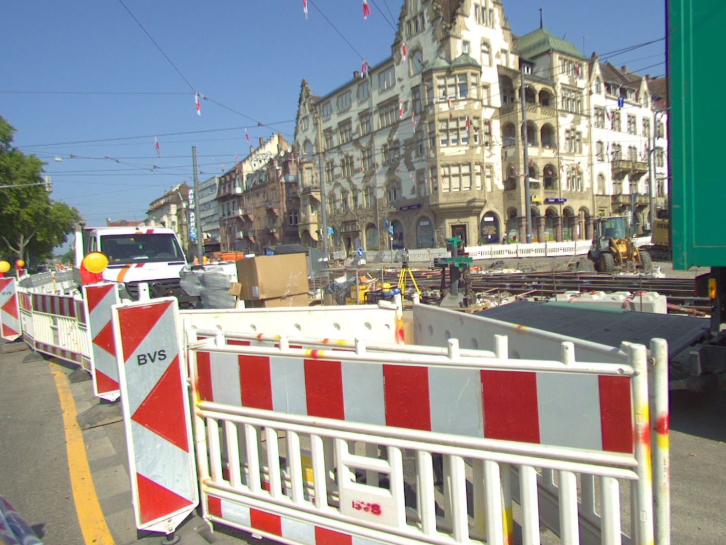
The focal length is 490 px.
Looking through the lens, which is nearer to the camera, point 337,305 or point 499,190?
point 337,305

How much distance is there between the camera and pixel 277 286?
16.6 ft

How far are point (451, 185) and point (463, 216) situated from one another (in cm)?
276

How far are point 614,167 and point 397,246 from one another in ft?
84.5

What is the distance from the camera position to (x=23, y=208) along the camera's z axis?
2019 inches

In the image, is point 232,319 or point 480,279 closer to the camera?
point 232,319

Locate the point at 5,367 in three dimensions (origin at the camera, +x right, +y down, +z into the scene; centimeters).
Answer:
(-547, 141, 768)

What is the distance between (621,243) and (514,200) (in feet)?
61.1

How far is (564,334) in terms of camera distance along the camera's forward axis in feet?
15.0

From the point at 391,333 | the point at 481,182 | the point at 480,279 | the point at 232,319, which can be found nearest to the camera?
the point at 232,319

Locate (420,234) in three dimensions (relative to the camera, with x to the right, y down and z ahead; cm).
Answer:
(526, -337, 4411)

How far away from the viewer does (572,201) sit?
146 feet

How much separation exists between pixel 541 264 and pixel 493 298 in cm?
1781

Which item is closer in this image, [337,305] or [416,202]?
[337,305]

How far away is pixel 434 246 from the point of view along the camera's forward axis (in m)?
42.0

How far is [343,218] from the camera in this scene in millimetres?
54625

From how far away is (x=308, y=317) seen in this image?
529cm

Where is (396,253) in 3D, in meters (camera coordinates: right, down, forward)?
(2.96, -1.57, 42.56)

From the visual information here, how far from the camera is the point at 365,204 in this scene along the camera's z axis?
50.7m

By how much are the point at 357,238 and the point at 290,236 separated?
62.0ft

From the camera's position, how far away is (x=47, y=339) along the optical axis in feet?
24.6

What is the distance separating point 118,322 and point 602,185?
5525cm

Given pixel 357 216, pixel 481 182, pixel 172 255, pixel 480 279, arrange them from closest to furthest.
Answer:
pixel 172 255, pixel 480 279, pixel 481 182, pixel 357 216
